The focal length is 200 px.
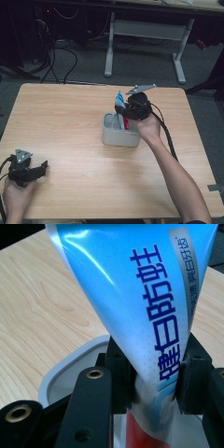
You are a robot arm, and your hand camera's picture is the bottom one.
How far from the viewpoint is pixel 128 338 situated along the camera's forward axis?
7.0 cm

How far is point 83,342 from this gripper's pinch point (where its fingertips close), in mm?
195

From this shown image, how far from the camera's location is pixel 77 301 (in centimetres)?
34.1

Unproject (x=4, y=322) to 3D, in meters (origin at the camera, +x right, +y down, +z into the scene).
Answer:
(-0.167, -0.021, 0.335)

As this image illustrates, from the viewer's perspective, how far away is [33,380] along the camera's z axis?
0.273m

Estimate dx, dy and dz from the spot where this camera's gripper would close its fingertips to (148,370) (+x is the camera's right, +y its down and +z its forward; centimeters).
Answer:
(-0.7, 0.4, -3.7)

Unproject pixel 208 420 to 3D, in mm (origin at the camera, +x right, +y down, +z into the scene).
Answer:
(35, 31, 70)

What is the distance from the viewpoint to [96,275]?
64mm

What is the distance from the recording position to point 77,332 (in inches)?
12.08

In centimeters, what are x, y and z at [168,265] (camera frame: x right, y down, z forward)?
(1.8, -2.3, 6.4)

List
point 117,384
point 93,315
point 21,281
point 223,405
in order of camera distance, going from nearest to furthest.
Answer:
point 223,405 < point 117,384 < point 93,315 < point 21,281

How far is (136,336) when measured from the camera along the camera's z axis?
69 millimetres

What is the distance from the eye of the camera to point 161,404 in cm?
8.1

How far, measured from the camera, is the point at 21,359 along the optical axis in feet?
0.959

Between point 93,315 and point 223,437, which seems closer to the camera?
point 223,437

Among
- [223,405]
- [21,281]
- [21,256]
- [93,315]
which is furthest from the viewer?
[21,256]

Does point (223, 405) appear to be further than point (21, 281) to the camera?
No

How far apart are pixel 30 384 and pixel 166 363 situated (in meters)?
0.238

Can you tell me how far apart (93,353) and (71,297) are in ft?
0.702

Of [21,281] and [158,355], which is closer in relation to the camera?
[158,355]

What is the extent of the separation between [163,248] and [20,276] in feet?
1.270

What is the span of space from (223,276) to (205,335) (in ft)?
0.443

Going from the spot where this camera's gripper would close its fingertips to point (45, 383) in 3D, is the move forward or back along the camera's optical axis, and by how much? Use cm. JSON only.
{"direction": "forward", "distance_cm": 3.3}

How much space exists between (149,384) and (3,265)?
1.436ft

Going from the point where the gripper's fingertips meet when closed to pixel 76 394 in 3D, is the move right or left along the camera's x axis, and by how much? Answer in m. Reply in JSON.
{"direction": "left", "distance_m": 0.032}

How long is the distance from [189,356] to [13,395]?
0.252 m

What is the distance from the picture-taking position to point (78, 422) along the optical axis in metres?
0.054
